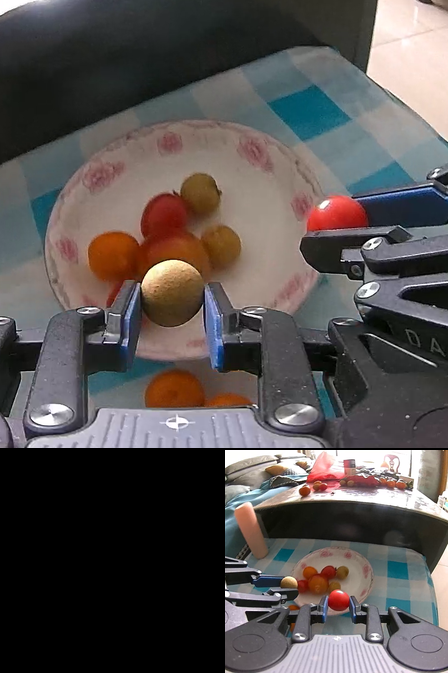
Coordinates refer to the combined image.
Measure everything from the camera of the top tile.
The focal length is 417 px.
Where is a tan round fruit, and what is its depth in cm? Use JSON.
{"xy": [172, 294], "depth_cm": 14.7}
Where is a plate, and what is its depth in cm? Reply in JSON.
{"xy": [267, 160], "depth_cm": 29.6}
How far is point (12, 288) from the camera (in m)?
0.281
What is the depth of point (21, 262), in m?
0.295
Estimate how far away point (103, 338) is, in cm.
10.5
